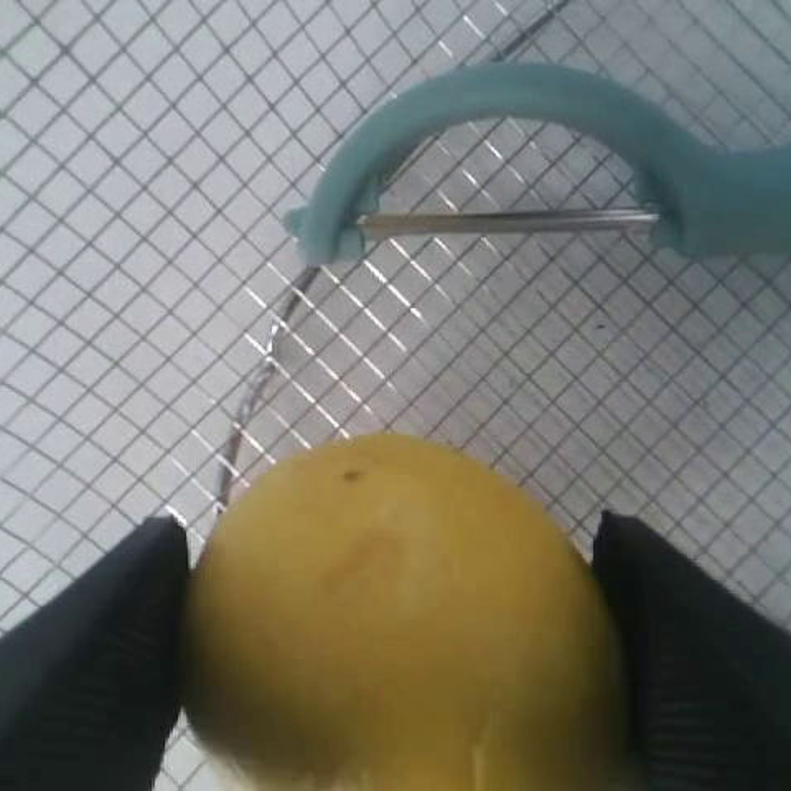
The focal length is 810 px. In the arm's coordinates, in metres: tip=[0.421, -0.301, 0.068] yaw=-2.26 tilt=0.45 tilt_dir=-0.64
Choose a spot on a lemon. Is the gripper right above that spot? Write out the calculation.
Lemon: pixel (401, 630)
Going straight down, the gripper lands at: (393, 574)
Offset right in the picture ≈ 0.001 m
Offset up in the picture ≈ 0.000 m
Picture right, in the arm's axes = (cos(yaw), sin(yaw)) = (cos(-2.26), sin(-2.26)) = (-0.636, -0.772)
Picture up, in the arm's axes = (-sin(yaw), cos(yaw)) = (0.772, -0.636)
Move = offset right * picture right + offset up * picture up = 0.001 * (-0.636, -0.772) + 0.000 * (0.772, -0.636) = (-0.001, -0.001) m
New position = tip + move = (0.421, -0.301) + (-0.001, -0.001) = (0.420, -0.302) m
Distance to move = sqrt((-0.001)^2 + (-0.001)^2) = 0.001 m
Lined up (within 0.02 m)? 0.001 < 0.02, so yes
